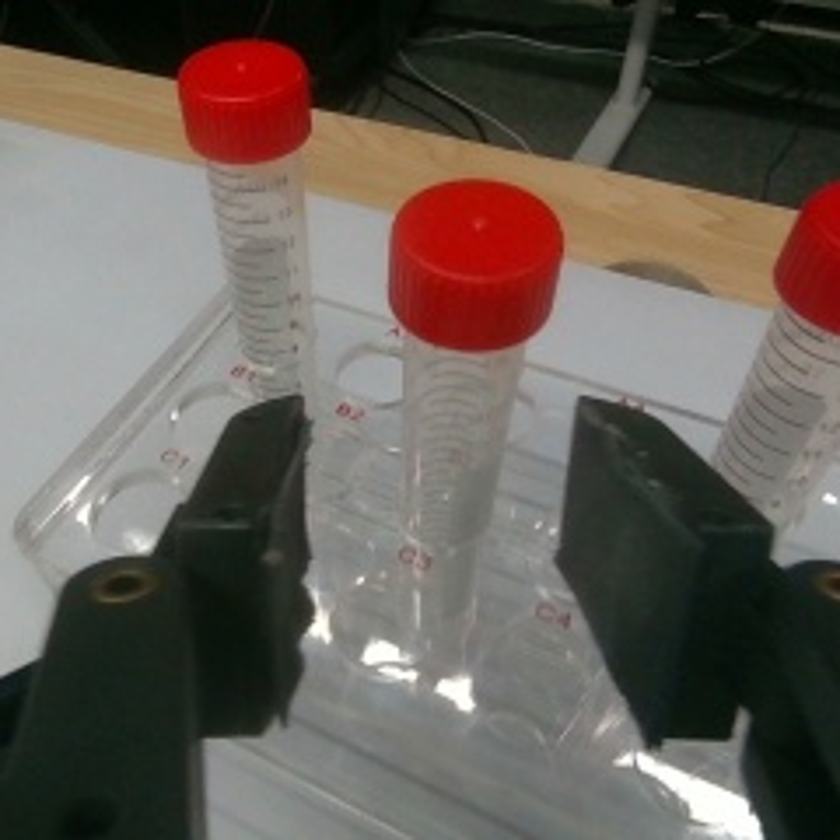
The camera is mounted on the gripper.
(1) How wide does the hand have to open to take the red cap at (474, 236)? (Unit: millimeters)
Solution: 19 mm
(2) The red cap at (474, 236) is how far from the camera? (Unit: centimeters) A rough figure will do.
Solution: 9 cm
